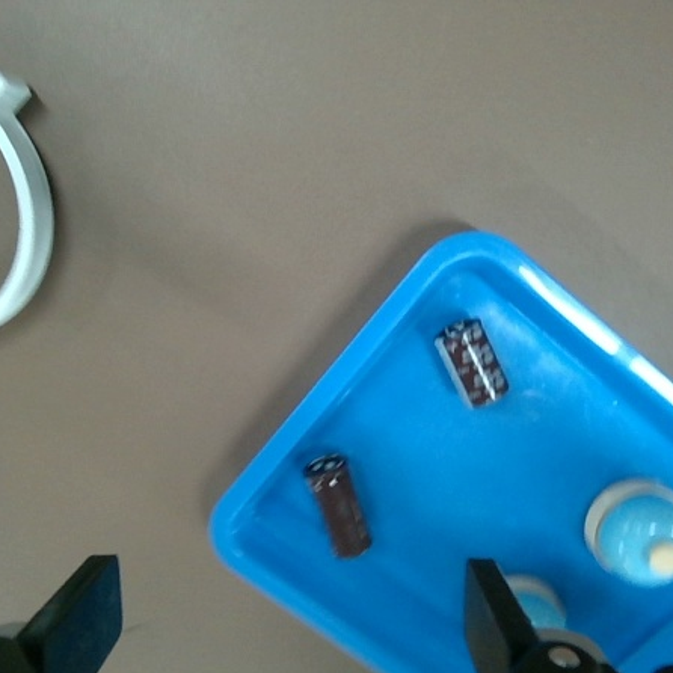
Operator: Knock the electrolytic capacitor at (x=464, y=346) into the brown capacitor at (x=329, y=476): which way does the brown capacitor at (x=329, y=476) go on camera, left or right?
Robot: left
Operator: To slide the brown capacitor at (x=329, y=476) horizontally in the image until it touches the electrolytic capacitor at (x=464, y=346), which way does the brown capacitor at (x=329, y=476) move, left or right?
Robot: right
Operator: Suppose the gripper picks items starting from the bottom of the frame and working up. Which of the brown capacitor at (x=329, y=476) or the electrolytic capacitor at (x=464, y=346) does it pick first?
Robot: the brown capacitor
